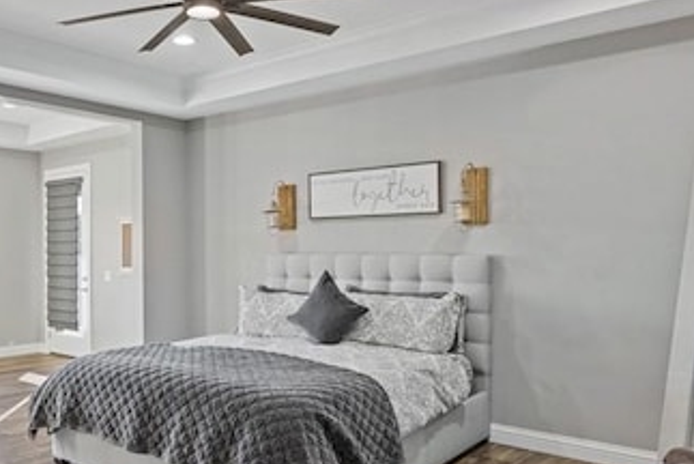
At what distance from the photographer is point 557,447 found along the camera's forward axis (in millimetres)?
4631

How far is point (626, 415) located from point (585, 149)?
169cm

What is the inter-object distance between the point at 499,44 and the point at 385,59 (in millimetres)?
755

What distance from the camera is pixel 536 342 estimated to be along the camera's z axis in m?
4.74

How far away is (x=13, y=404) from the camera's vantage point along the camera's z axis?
5.24 metres

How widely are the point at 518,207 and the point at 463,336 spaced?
0.96 metres

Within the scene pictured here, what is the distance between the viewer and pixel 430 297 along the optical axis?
484 cm

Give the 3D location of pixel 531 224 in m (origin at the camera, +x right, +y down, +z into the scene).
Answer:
(1.20, -0.04, 4.77)

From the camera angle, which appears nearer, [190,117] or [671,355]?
[671,355]

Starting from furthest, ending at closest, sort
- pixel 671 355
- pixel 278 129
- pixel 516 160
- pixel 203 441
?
pixel 278 129 > pixel 516 160 > pixel 671 355 > pixel 203 441

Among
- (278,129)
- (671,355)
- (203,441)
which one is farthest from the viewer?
(278,129)

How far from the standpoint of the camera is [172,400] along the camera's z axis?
126 inches

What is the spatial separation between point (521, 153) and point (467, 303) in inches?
42.9

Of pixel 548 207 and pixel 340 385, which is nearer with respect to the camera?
pixel 340 385

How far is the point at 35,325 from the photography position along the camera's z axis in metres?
8.00

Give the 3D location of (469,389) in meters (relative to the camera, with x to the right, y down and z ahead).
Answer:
(0.78, 1.06, 4.57)

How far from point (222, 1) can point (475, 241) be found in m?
2.72

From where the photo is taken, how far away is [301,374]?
11.4ft

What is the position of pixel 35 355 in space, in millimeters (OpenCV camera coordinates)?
(-3989, 1589, 7795)

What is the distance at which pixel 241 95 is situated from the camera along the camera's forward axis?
18.4 feet

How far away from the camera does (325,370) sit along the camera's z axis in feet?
11.8

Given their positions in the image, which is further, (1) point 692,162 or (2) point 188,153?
(2) point 188,153

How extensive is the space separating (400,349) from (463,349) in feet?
1.56
